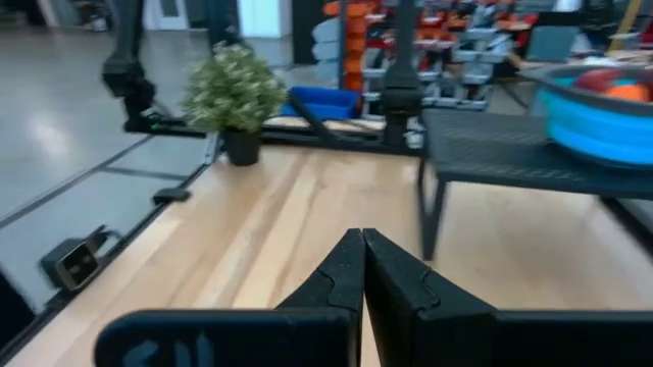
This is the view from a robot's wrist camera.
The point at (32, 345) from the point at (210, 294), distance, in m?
0.17m
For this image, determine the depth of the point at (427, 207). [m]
0.53m
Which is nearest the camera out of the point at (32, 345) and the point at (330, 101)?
the point at (32, 345)
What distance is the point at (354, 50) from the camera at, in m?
2.64m
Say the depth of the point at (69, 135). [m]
2.85m
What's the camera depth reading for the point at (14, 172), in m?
2.30m
